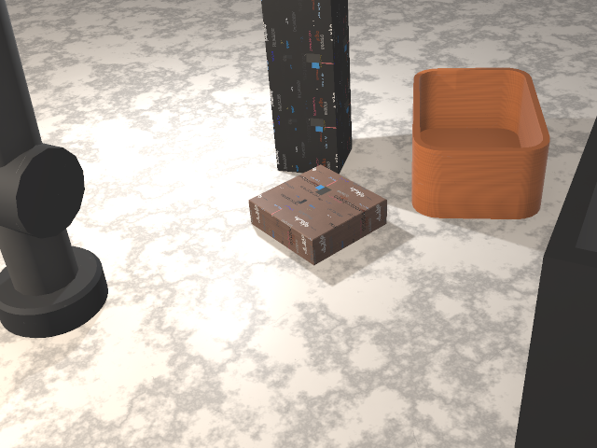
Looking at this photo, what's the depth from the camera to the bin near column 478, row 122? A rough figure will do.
92 centimetres.
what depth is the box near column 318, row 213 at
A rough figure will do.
74 centimetres.
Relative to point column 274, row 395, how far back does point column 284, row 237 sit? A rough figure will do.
16 centimetres.
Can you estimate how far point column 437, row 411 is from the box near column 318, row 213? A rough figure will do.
25 centimetres.
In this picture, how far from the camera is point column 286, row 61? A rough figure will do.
79 centimetres.
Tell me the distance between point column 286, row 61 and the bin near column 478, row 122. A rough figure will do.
27 centimetres.
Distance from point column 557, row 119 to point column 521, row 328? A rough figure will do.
40 centimetres.
